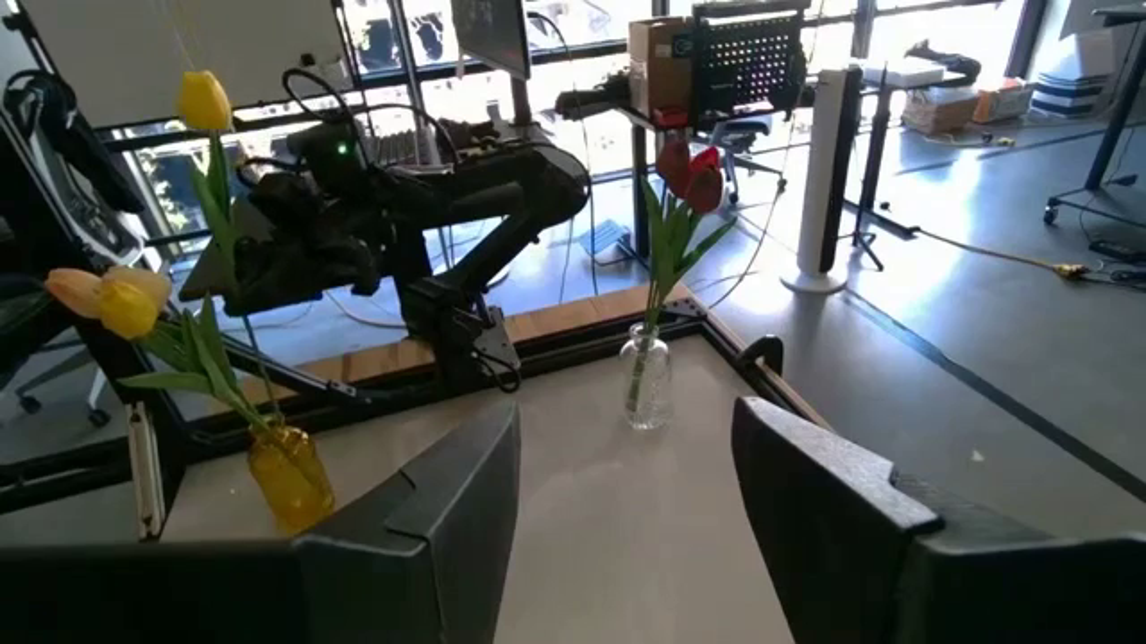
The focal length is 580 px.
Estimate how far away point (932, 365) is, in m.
2.104
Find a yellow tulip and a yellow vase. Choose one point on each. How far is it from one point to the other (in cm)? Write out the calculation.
Yellow tulip: at (205, 106), depth ≈ 43.9 cm
Yellow vase: at (283, 462), depth ≈ 58.0 cm
Offset in the image plane ≈ 30.6 cm
Depth offset = 58.0 - 43.9 = 14.1 cm
Total distance = √(offset in the image plane² + depth offset²) = √(30.6² + 14.1²) = 33.7 cm
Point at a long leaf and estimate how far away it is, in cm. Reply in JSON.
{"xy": [153, 381], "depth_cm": 46.5}
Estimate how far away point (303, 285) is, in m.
0.565
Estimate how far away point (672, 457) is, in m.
0.676
